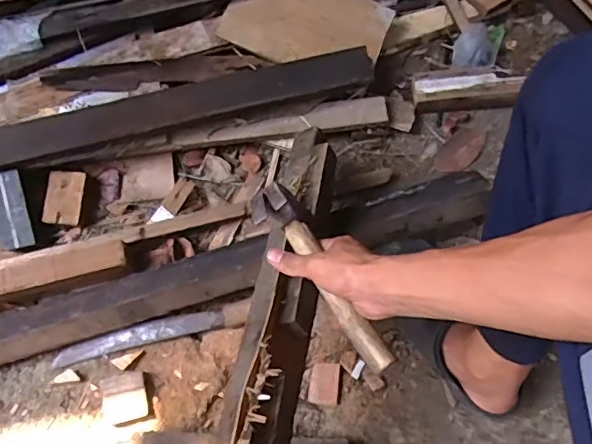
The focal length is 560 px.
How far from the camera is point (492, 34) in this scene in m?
1.020

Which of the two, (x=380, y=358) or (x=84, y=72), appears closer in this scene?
(x=380, y=358)

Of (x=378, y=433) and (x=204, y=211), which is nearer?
(x=378, y=433)

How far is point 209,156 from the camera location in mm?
901

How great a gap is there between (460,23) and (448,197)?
0.386 meters

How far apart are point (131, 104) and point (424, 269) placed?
0.549 metres

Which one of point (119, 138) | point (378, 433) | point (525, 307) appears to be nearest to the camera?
point (525, 307)

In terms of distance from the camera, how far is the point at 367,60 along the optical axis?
87.4 cm

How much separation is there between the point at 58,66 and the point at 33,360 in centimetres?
45.7

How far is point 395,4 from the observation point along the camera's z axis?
1.017m

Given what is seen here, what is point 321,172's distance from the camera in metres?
0.734

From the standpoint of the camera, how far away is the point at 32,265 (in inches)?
31.30

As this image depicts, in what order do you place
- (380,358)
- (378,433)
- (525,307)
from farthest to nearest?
(378,433), (380,358), (525,307)

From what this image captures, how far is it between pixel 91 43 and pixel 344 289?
2.135 ft

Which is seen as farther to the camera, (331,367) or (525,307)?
(331,367)

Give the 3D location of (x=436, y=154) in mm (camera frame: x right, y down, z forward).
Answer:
(227, -109, 906)

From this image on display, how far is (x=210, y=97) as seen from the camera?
83.4cm

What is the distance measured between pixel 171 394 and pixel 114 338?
0.379 feet

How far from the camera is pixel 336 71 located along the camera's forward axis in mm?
861

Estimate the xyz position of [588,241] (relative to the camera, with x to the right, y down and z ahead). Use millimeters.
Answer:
(180, 12, 344)

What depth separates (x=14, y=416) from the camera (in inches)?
30.21

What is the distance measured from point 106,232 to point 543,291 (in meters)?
0.682

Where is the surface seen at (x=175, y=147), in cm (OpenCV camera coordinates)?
(-19.2, -11.9, 89.2)
